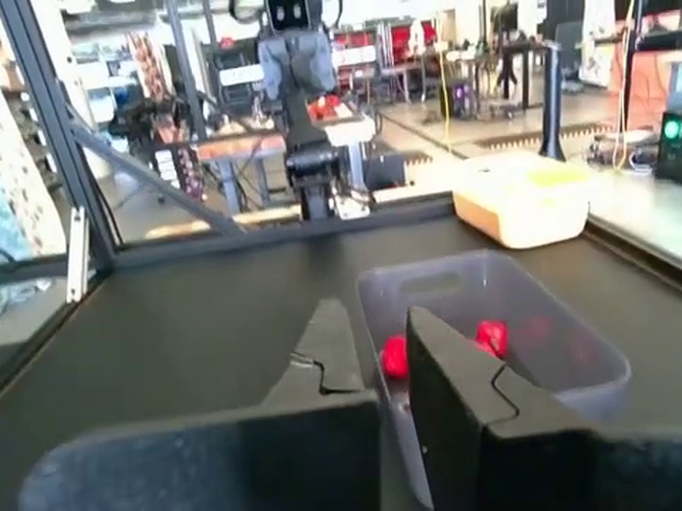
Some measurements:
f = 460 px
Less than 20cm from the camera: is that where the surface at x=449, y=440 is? Yes
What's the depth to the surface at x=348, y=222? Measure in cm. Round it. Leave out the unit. 75
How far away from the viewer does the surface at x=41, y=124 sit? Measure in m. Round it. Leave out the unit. 0.67
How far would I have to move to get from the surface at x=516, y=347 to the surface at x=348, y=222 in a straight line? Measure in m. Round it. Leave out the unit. 0.40
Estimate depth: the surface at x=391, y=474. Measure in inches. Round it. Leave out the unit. 12
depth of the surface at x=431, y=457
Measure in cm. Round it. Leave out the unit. 8
